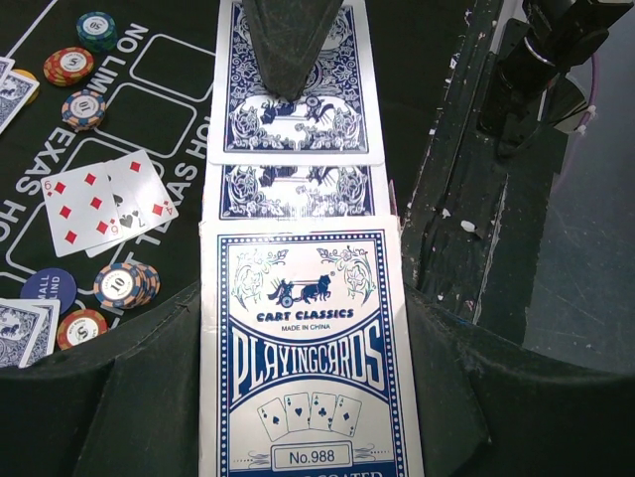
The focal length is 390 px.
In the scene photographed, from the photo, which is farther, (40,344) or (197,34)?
(197,34)

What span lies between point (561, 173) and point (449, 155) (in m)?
0.143

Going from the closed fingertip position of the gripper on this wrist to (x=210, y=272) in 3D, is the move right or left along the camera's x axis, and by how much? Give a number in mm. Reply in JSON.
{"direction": "left", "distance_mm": 29}

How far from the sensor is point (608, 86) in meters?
0.531

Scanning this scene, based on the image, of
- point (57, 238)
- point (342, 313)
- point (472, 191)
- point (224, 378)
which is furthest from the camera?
point (472, 191)

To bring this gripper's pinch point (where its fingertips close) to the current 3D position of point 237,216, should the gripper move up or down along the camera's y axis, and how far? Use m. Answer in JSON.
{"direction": "up", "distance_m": 0.027}

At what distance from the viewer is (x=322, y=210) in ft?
0.430

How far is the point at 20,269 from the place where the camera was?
36.0cm

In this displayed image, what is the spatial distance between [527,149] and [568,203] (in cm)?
8.1

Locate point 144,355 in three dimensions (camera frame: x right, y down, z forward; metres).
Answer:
(-0.034, 0.023, 0.079)

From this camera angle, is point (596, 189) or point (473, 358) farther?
point (596, 189)

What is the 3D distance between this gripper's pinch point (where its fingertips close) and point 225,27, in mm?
110

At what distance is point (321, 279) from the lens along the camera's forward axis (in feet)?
0.402

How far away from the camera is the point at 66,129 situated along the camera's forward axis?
40.9cm

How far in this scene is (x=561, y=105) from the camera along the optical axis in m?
0.511

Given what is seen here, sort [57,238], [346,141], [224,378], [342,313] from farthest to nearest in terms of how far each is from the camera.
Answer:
[57,238]
[346,141]
[342,313]
[224,378]

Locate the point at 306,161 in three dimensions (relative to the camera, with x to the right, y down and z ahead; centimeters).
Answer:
(-0.1, -2.8, 13.6)

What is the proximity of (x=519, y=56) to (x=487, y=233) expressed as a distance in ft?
0.714

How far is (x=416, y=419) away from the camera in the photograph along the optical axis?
0.033 metres

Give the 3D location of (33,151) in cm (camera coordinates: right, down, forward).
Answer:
(-28.6, -9.3, 39.7)

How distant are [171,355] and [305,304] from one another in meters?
0.043

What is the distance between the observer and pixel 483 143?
0.476 m

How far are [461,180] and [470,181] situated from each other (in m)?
0.011

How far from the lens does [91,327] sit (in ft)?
1.116

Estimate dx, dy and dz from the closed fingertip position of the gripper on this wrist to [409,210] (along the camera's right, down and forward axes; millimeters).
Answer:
(113, -53, 286)

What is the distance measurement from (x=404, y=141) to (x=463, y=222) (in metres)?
0.116

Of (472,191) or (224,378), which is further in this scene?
(472,191)
